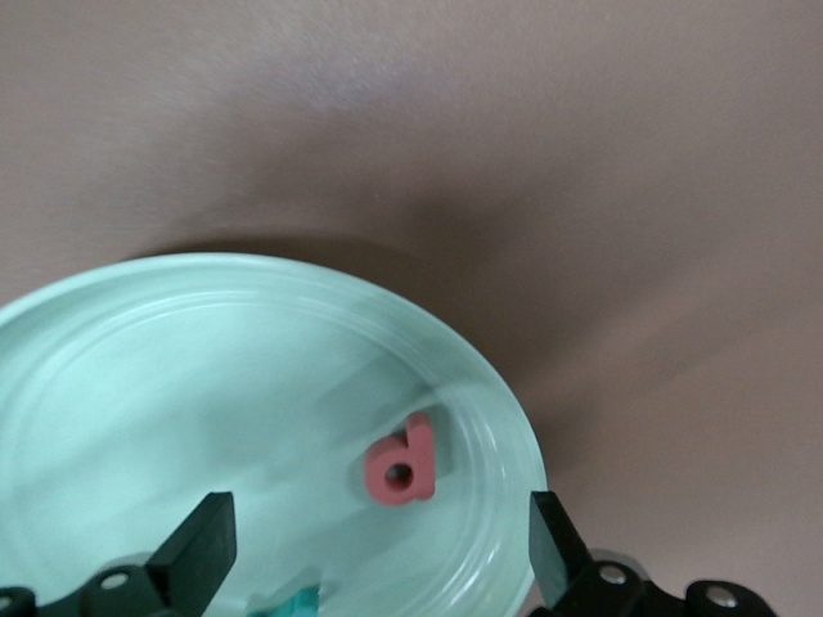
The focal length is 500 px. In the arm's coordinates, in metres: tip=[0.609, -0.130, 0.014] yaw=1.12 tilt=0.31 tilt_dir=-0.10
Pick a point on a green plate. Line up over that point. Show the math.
Green plate: pixel (169, 384)
Going straight down, the gripper lands at: (382, 482)
Gap right in the image ≈ -0.066 m
Gap up in the image ≈ 0.040 m
Image right, in the arm's axes = (cos(yaw), sin(yaw)) = (cos(1.12), sin(1.12)) = (0.436, 0.900)
Image up, in the arm's axes = (-sin(yaw), cos(yaw)) = (-0.900, 0.436)
Move = gap right · image right + gap up · image up = -0.066 · (0.436, 0.900) + 0.040 · (-0.900, 0.436) = (-0.065, -0.042) m
Target = tip + move = (0.609, -0.130) + (-0.065, -0.042) = (0.544, -0.172) m
Distance to move = √((-0.065)² + (-0.042)²) = 0.077 m
Lined up before the move (within 0.02 m)? 0.077 ≥ 0.02, so no
